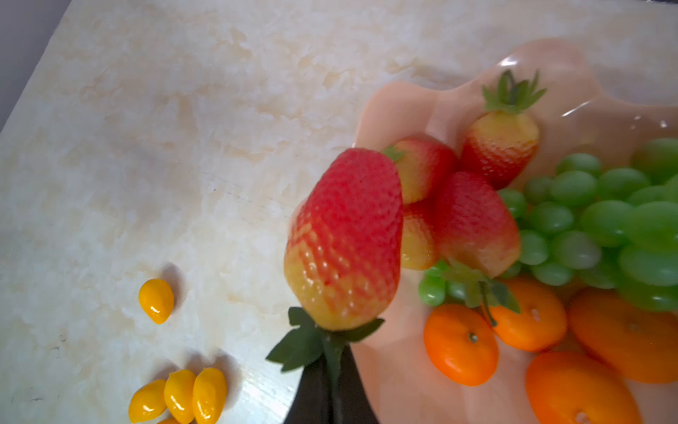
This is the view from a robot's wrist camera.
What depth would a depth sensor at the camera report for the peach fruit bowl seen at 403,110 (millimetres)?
Roughly 162 millimetres from the viewpoint.

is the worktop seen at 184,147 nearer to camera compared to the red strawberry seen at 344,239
No.

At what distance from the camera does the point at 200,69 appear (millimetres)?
Roughly 289 millimetres from the viewpoint.

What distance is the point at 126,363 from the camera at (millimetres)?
Depth: 234 millimetres.

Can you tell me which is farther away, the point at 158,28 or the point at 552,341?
I think the point at 158,28.

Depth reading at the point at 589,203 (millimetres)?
Approximately 124 millimetres.

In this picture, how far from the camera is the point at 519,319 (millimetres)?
Somewhere near 140 millimetres.

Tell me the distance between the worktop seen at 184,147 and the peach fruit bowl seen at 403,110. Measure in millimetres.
roughly 243 millimetres

